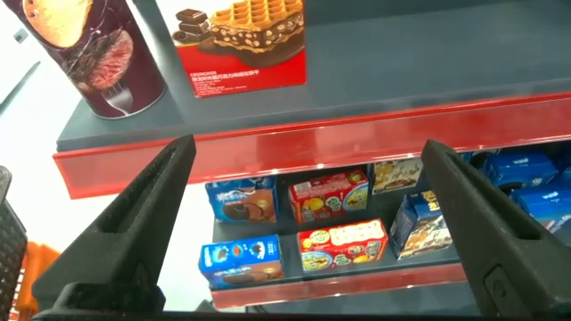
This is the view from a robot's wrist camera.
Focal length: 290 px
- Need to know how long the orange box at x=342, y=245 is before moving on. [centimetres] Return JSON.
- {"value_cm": 13.6}
